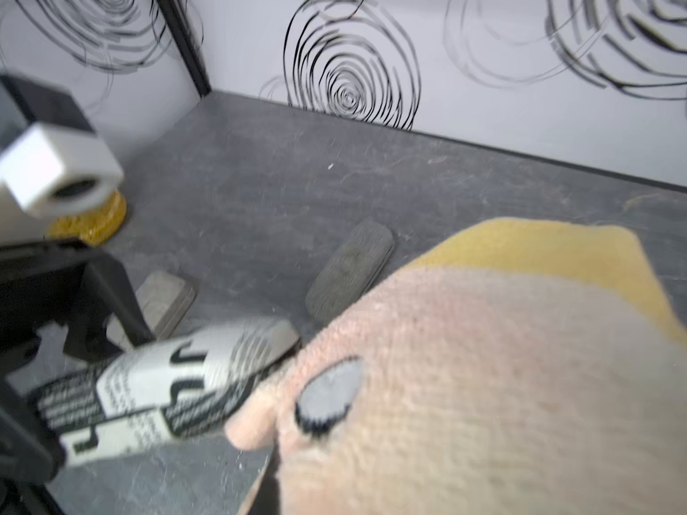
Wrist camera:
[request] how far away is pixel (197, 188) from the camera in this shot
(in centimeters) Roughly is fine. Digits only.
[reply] 57
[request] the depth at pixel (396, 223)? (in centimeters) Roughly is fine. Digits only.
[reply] 48
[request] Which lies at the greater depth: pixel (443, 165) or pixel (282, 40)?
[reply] pixel (282, 40)
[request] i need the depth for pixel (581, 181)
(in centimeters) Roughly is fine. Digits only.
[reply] 49
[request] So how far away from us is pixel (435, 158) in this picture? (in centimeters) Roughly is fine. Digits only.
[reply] 55
